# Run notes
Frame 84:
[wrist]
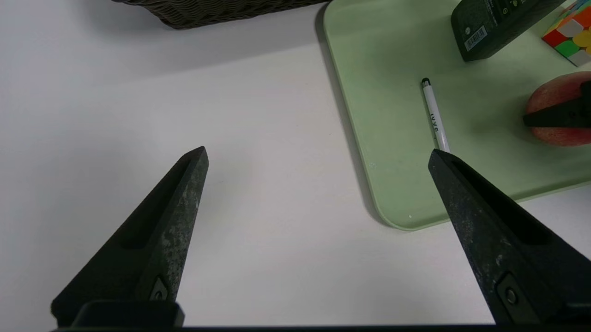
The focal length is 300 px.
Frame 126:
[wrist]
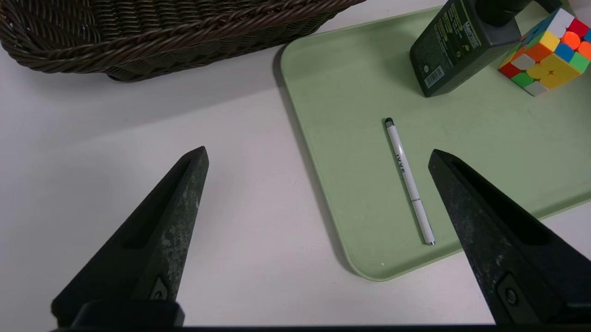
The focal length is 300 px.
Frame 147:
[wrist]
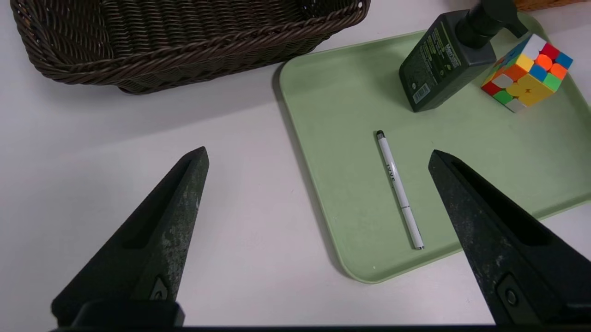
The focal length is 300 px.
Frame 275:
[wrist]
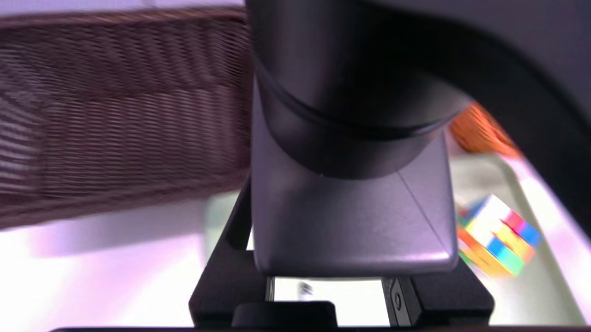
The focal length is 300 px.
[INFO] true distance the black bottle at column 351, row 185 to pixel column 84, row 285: 34 centimeters
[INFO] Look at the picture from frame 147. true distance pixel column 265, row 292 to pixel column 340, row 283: 8 centimeters
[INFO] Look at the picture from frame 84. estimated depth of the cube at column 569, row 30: 32 centimeters
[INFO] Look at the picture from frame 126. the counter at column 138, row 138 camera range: 30 centimeters
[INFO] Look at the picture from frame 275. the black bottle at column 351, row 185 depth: 7 centimeters
